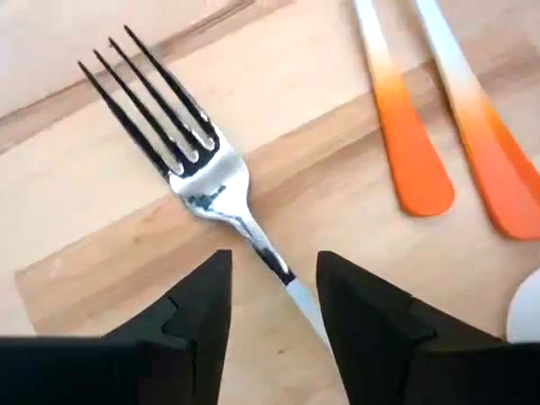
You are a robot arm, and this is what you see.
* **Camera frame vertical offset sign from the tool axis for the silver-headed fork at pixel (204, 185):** Up
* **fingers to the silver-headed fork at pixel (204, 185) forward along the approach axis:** 2.8 cm
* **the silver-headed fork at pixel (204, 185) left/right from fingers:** 2.5 cm left
